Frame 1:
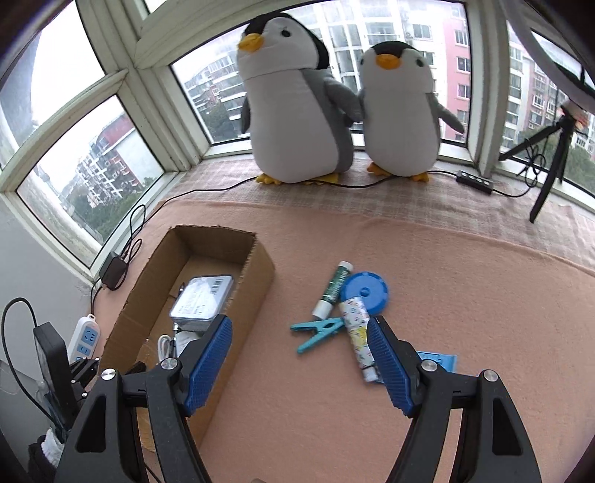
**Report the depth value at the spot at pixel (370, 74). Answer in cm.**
From where the picture was taken, the spot at pixel (370, 74) is about 21.5 centimetres away.

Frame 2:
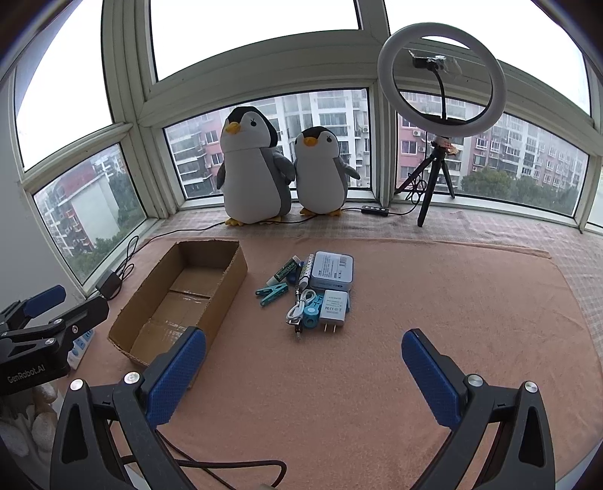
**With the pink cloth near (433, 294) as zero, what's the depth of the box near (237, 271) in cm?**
With the pink cloth near (433, 294) set to zero depth, the box near (237, 271) sits at 6.2 centimetres.

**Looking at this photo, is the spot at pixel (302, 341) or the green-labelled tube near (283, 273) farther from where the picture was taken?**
Between the spot at pixel (302, 341) and the green-labelled tube near (283, 273), the object deeper in the scene is the green-labelled tube near (283, 273).

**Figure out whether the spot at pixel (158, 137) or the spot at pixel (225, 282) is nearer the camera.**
Of the two, the spot at pixel (225, 282) and the spot at pixel (158, 137), the one nearest the camera is the spot at pixel (225, 282).

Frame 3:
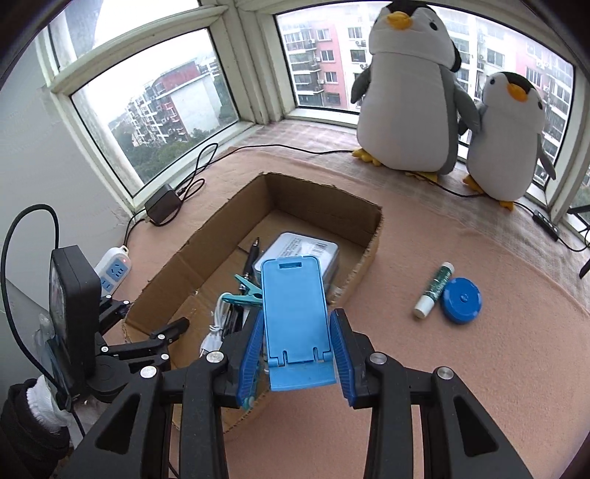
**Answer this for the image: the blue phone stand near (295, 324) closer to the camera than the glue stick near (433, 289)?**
yes

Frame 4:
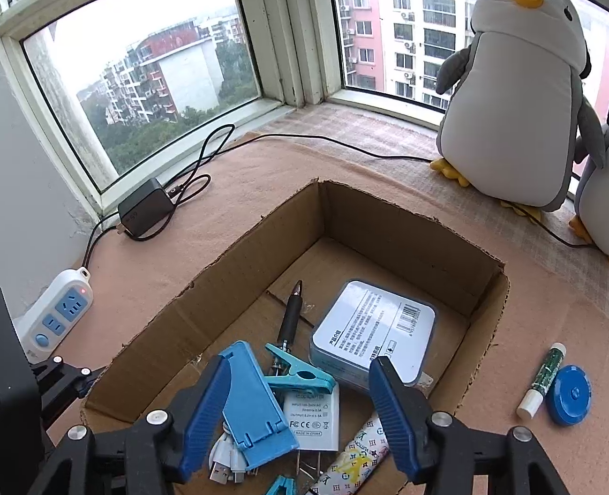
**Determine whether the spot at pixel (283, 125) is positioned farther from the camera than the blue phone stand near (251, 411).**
yes

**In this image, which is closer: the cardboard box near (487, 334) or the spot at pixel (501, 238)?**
The cardboard box near (487, 334) and the spot at pixel (501, 238) differ in depth, and the closer of them is the cardboard box near (487, 334).

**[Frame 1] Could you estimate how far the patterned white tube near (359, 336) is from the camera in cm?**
Relative to the camera, the patterned white tube near (359, 336) sits at a depth of 19.7 centimetres.

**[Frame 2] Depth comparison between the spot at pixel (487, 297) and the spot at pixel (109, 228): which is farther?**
Of the spot at pixel (487, 297) and the spot at pixel (109, 228), the one farther from the camera is the spot at pixel (109, 228).

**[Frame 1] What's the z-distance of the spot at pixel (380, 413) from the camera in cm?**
From the lens, the spot at pixel (380, 413) is about 16.6 centimetres away.

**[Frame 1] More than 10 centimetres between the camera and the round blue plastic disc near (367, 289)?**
yes

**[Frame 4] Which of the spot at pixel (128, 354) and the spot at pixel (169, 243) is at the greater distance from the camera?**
Looking at the spot at pixel (128, 354) and the spot at pixel (169, 243), the one further back is the spot at pixel (169, 243).

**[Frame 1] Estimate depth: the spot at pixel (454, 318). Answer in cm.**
The distance from the camera to the spot at pixel (454, 318) is 19.4 centimetres.

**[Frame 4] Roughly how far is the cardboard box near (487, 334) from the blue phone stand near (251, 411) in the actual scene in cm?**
Measured point to point, the cardboard box near (487, 334) and the blue phone stand near (251, 411) are 14.6 centimetres apart.

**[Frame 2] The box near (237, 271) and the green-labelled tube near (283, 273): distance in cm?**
distance from the box near (237, 271) to the green-labelled tube near (283, 273) is roughly 8.3 centimetres

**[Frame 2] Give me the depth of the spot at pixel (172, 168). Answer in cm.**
The spot at pixel (172, 168) has a depth from the camera of 66.7 centimetres.

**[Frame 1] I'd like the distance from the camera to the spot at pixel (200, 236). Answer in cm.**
The picture puts the spot at pixel (200, 236) at a depth of 29.7 centimetres.

